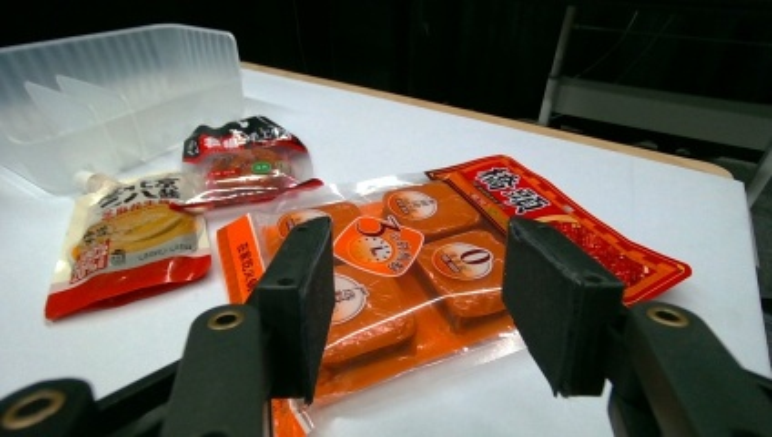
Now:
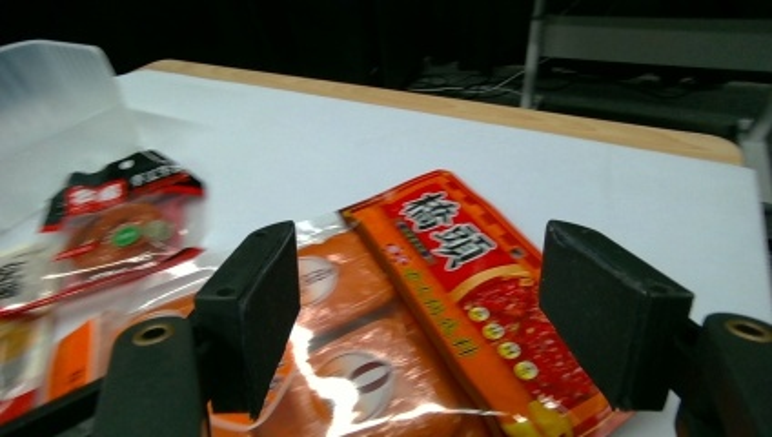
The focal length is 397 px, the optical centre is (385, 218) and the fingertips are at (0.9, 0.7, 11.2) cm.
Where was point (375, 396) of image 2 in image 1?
[481, 266]
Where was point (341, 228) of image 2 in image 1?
[431, 181]
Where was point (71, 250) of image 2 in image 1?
[218, 172]
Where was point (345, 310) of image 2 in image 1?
[448, 223]
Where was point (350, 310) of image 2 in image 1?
[451, 224]
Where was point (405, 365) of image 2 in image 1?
[497, 254]
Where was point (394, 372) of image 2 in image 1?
[492, 256]
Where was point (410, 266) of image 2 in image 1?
[490, 207]
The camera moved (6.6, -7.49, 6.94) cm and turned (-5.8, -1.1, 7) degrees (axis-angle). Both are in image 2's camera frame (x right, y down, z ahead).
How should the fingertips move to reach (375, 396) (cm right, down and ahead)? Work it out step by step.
Match in image 1: (481, 266)
Lens distortion: small
Without the rotation = (481, 266) rotated by (5.8, 1.1, -7) degrees = (491, 213)
Shift in y = 213 - 396 = -183 px
Pixels from centre = 213 - 218 = -5 px
Depth = (focal length * move down - pixels from centre * move ahead) / shift = (397 * (-7.49) - (-5) * 6.94) / (-183) = (-2973.53 - (-34.7)) / (-183) = -2938.83 / (-183) = 16.1 cm
Right of the camera = (x - centre x) * depth / focal length = (375 - 385) * 16.1 / 397 = -0.4 cm
Down from the camera = (y - centre y) * depth / focal length = (396 - 218) * 16.1 / 397 = 7.2 cm
Offset = (right, down, depth) - fingertips = (-0.4, 7.2, 16.1) - (0.9, 0.7, 11.2) = (-1.3, 6.5, 4.9) cm
Is that point where the fingertips would close? no
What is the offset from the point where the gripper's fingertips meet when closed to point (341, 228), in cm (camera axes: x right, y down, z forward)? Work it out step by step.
Match in image 1: (431, 181)
Lens distortion: small
Without the rotation = (431, 181) rotated by (5.8, 1.1, -7) degrees = (432, 134)
Shift in y = 134 - 228 = -94 px
Pixels from centre = 134 - 218 = -84 px
Depth = (focal length * move down - pixels from centre * move ahead) / shift = (397 * (-7.49) - (-84) * 6.94) / (-94) = (-2973.53 - (-582.96)) / (-94) = -2390.57 / (-94) = 25.4 cm
Right of the camera = (x - centre x) * depth / focal length = (341 - 385) * 25.4 / 397 = -2.8 cm
Down from the camera = (y - centre y) * depth / focal length = (228 - 218) * 25.4 / 397 = 0.6 cm
Offset = (right, down, depth) - fingertips = (-2.8, 0.6, 25.4) - (0.9, 0.7, 11.2) = (-3.7, -0.1, 14.2) cm
Is that point where the fingertips would close? no
